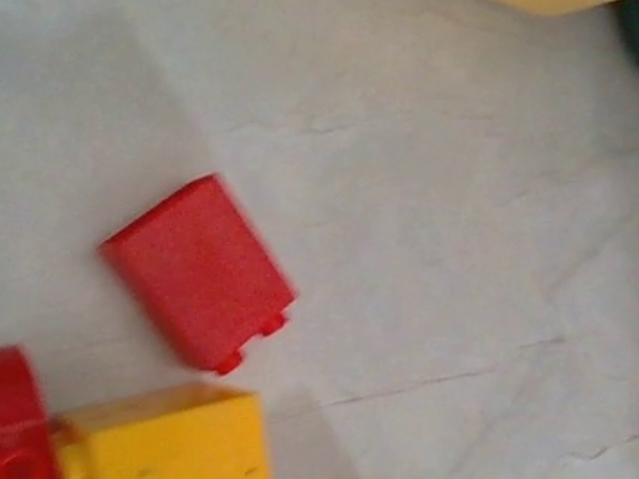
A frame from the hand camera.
Is the small red block @ column 194, row 262 skinnier than 5 centimeters?
A: No
B: Yes
Answer: B
To be horizontally centred in the wrist-camera photo, does the small red block @ column 194, row 262 need to move right or left?
A: right
B: left
Answer: A
